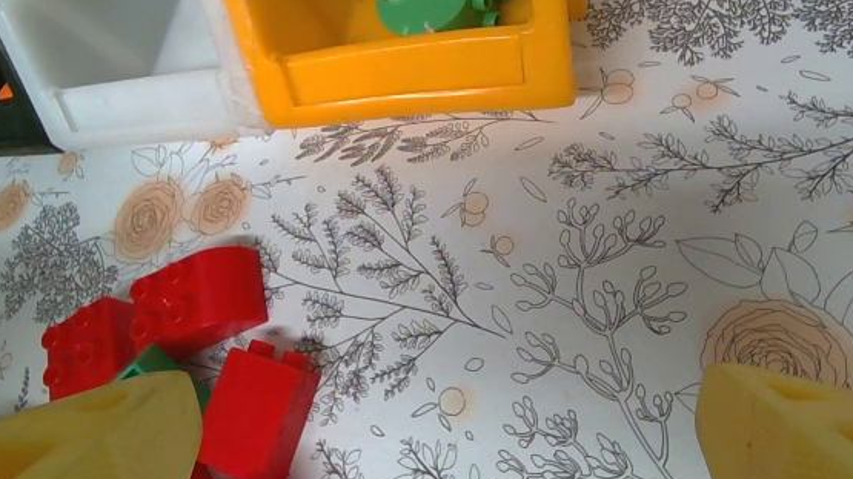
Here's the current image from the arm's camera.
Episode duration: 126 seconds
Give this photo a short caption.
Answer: Toy bricks and bins on floral cloth
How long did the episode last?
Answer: 126 seconds
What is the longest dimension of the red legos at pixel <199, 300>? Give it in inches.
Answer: 2.0
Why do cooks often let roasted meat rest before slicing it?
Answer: Resting helps the meat keep more of its juices when it is cut.
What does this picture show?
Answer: Red and green toy building bricks lie on a floral-patterned surface near white and orange bins, with yellow gripper fingers at the bottom edges.
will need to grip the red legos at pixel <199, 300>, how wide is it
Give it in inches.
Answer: 1.4
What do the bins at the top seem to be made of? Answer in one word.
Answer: Plastic
